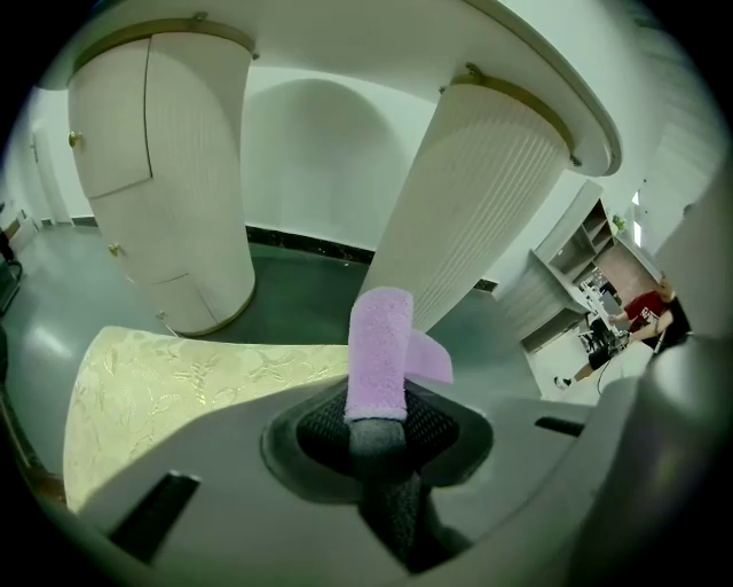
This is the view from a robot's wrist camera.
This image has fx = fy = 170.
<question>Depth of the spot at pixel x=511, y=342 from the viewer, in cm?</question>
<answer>Around 93.3 centimeters.</answer>
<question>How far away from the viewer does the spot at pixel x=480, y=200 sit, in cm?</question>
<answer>Around 22.6 centimeters.</answer>
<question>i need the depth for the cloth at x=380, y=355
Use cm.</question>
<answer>Around 9.5 centimeters.</answer>
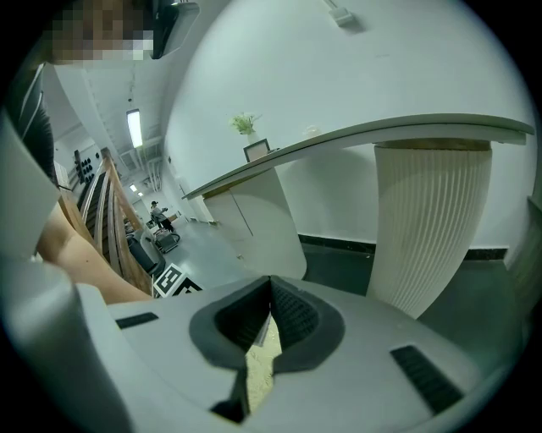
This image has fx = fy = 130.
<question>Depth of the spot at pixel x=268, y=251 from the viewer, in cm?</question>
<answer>Around 59.9 centimeters.</answer>
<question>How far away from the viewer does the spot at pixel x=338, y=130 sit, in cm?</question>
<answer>Around 13.3 centimeters.</answer>
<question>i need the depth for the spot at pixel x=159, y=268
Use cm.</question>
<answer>Around 141.8 centimeters.</answer>
